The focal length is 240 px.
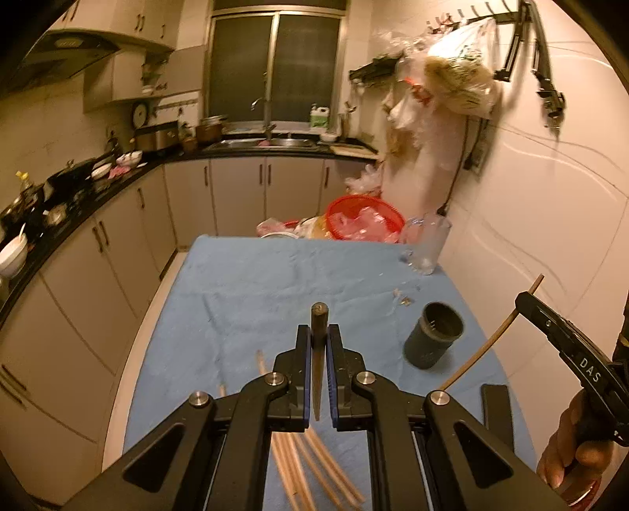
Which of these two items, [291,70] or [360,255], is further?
[291,70]

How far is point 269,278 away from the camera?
1.708 ft

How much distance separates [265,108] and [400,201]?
4.445 ft

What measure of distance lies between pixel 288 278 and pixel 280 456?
362 millimetres

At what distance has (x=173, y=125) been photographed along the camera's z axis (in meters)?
1.152

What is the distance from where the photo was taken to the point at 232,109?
1.597 m

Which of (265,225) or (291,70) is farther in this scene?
(291,70)

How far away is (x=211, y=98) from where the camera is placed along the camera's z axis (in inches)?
58.91

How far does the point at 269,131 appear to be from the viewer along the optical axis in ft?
5.157

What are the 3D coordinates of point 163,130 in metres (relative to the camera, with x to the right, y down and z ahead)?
(-0.932, -0.865, 1.097)

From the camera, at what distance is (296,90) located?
1.571m

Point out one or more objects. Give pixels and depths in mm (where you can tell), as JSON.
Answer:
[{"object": "blue cloth", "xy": [244, 299], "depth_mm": 466}, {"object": "clear glass mug", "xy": [429, 244]}, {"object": "dark chopstick", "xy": [317, 354], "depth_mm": 114}, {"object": "red basket", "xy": [366, 220], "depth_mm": 864}, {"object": "dark cylindrical holder", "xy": [434, 334], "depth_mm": 324}]

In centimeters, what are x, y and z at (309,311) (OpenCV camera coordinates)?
(-0.8, 8.1, 46.0)

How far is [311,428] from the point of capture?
0.933 ft

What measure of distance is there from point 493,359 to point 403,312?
0.797 feet

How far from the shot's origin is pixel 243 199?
4.913 feet

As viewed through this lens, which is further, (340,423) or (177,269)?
(177,269)

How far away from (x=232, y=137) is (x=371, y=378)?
202.7 centimetres
